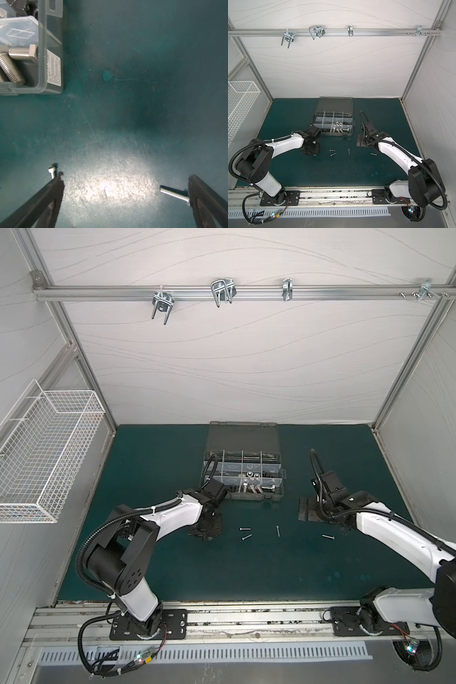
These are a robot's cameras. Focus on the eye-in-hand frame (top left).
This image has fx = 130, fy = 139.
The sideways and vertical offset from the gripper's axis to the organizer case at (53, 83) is 83 millimeters left and 46 millimeters up.
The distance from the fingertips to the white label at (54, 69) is 142 millimeters.
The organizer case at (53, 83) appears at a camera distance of 154 millimeters.
